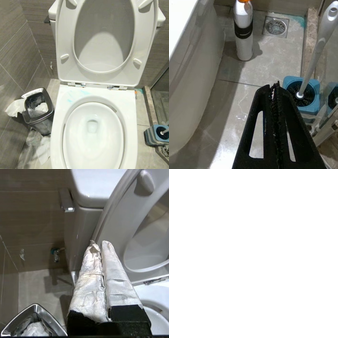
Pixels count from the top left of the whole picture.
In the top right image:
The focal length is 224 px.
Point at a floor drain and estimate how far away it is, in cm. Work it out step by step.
Position in the image: (275, 26)
Opposite edges: (263, 24), (288, 28)
Apparent size = √((288 - 263)² + (28 - 24)²) = 25 px
Real size ≈ 9.8 cm
Depth = focal length · real size / apparent size = 224 · 9.8 / 25 = 87.8 cm
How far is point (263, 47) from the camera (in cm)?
85.4
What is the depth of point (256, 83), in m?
0.79
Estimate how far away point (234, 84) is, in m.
0.79
